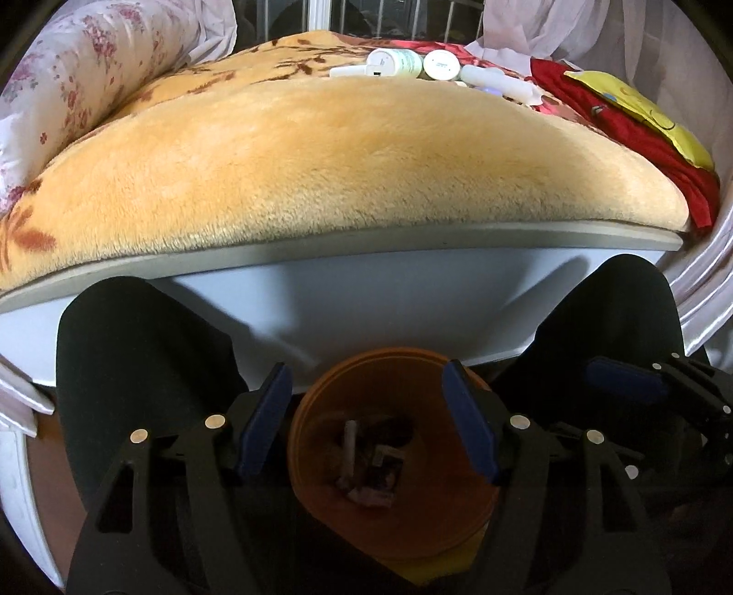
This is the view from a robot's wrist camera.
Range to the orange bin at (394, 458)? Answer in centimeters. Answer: approximately 44.1 cm
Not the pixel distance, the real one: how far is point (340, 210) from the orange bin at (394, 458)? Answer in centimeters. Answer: approximately 45.3 cm
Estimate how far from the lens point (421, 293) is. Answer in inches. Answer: approximately 10.5 in
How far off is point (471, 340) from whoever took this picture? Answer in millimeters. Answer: approximately 393 mm
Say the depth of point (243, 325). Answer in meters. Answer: approximately 0.258 m
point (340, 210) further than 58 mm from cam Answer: yes
